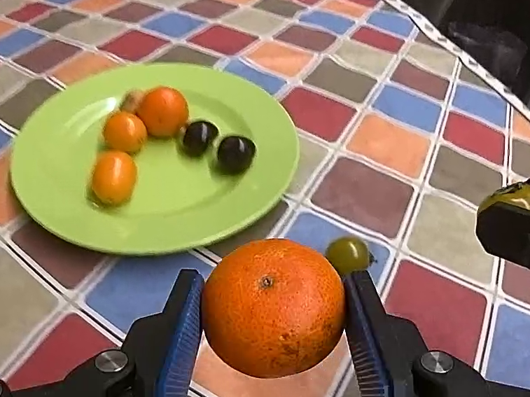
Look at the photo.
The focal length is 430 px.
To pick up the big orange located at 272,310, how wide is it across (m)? About 0.038 meters.
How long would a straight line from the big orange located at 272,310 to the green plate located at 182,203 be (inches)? Best guess: 7.8 inches.
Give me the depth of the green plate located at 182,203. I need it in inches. 11.3 inches from the camera.
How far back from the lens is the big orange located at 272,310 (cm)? 10.0 centimeters or so.
